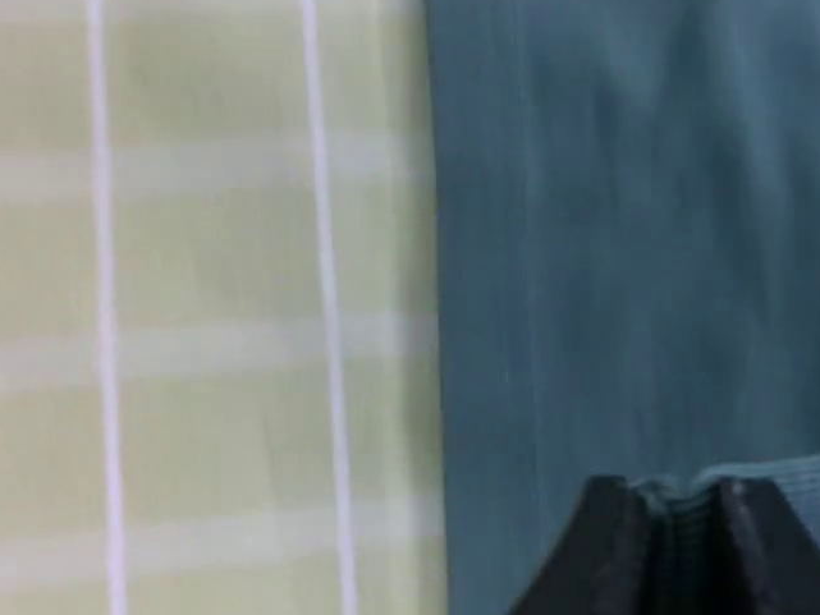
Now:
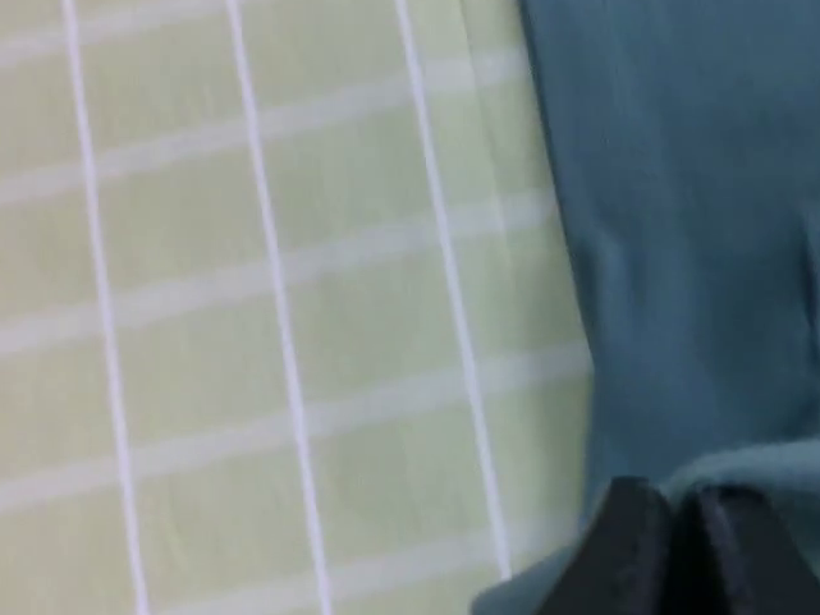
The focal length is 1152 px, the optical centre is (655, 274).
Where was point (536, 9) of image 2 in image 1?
out of view
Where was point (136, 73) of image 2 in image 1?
out of view
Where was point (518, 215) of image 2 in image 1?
out of view
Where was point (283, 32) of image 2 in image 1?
out of view
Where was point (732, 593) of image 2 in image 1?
on the gripper
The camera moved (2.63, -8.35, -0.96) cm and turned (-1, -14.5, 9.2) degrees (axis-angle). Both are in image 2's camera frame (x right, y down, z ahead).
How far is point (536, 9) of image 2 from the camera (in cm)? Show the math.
In image 1: out of view, so can't triangulate
Depth ≈ 31.4 cm
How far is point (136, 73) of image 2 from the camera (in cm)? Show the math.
In image 1: out of view, so can't triangulate
Depth ≈ 32.5 cm
